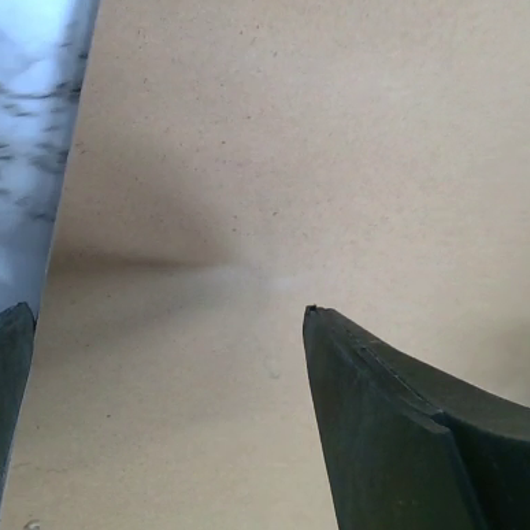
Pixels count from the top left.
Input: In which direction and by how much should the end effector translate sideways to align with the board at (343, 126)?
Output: Estimate: 5.5 centimeters to the right.
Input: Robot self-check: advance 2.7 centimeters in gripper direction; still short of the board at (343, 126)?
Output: yes
